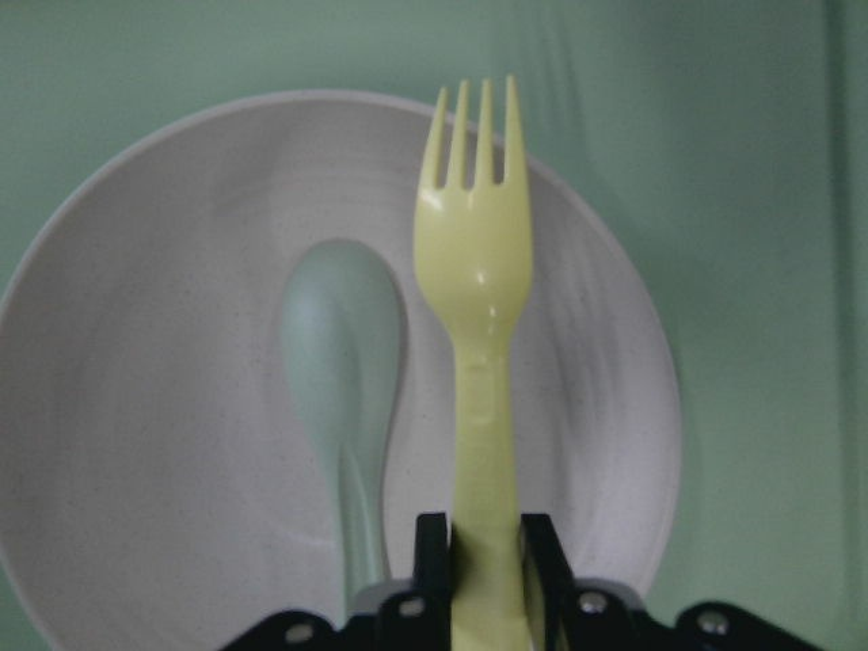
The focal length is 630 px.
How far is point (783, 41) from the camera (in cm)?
19.3
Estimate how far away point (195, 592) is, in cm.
20.5
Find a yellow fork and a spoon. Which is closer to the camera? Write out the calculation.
Yellow fork: at (471, 233), depth ≈ 15.1 cm
Spoon: at (342, 308), depth ≈ 19.5 cm
Comparison: 15.1 < 19.5
Closer: yellow fork
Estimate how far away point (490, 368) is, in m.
0.149
